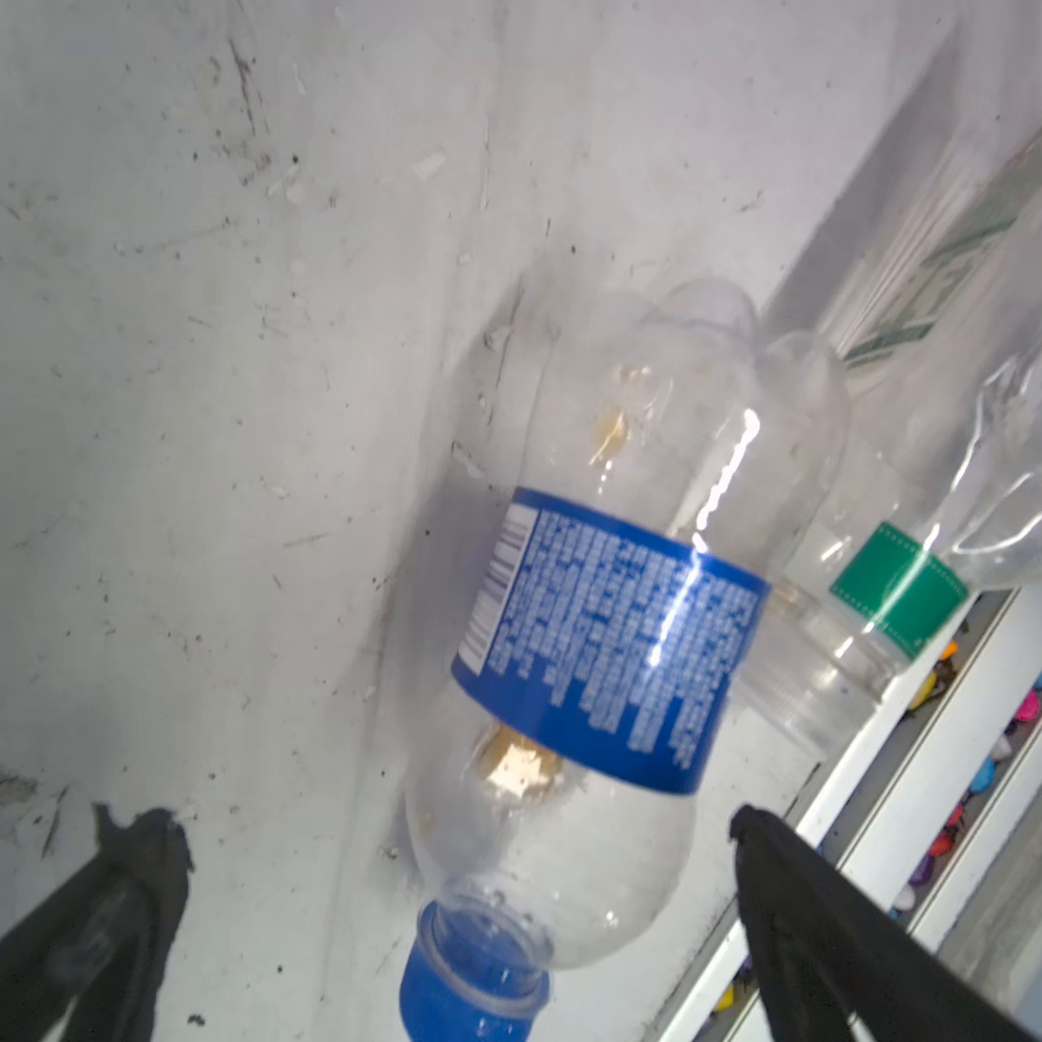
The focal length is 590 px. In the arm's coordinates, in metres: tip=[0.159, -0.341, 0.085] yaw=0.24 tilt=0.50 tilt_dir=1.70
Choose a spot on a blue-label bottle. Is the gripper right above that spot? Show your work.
Blue-label bottle: at (611, 632)
Where the gripper would land: (453, 713)
Error right in the image: about 0.026 m
Error up in the image: about 0.031 m
Image right, in the arm's axes = (cos(yaw), sin(yaw)) = (cos(0.24), sin(0.24)) = (0.971, 0.238)
Image up, in the arm's axes = (-sin(yaw), cos(yaw)) = (-0.238, 0.971)
Move = error right * image right + error up * image up = 0.026 * (0.971, 0.238) + 0.031 * (-0.238, 0.971) = (0.018, 0.036) m
Goal = tip + move = (0.159, -0.341) + (0.018, 0.036) = (0.177, -0.305) m
Length of the move = sqrt(0.018^2 + 0.036^2) = 0.040 m
Lined up (within 0.02 m)? 0.040 >= 0.02, so no
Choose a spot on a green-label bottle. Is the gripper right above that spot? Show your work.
Green-label bottle: at (900, 595)
Where the gripper would land: (453, 713)
Error right in the image: about 0.094 m
Error up in the image: about 0.034 m
Image right, in the arm's axes = (cos(yaw), sin(yaw)) = (cos(0.24), sin(0.24)) = (0.971, 0.238)
Image up, in the arm's axes = (-sin(yaw), cos(yaw)) = (-0.238, 0.971)
Move = error right * image right + error up * image up = 0.094 * (0.971, 0.238) + 0.034 * (-0.238, 0.971) = (0.083, 0.055) m
Goal = tip + move = (0.159, -0.341) + (0.083, 0.055) = (0.242, -0.286) m
Length of the move = sqrt(0.083^2 + 0.055^2) = 0.100 m
Lined up (within 0.02 m)? 0.100 >= 0.02, so no
